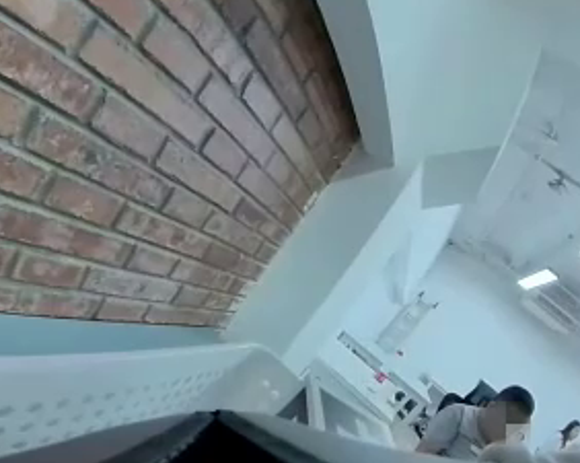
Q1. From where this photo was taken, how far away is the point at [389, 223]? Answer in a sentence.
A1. Relative to the camera, the point at [389, 223] sits at a depth of 0.928 metres.

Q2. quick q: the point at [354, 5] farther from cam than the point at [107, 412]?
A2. Yes

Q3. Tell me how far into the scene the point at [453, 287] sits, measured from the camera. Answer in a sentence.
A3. In camera coordinates, the point at [453, 287] has a depth of 6.117 metres.

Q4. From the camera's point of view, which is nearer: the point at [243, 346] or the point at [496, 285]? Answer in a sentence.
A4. Of the point at [243, 346] and the point at [496, 285], nearest the camera position is the point at [243, 346].

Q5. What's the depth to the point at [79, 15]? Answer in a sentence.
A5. The distance from the camera to the point at [79, 15] is 0.250 metres.

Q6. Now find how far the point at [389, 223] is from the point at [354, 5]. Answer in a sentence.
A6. The actual distance between the point at [354, 5] and the point at [389, 223] is close to 0.618 metres.

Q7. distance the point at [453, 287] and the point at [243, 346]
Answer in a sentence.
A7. The distance separating the point at [453, 287] and the point at [243, 346] is roughly 6.796 metres.

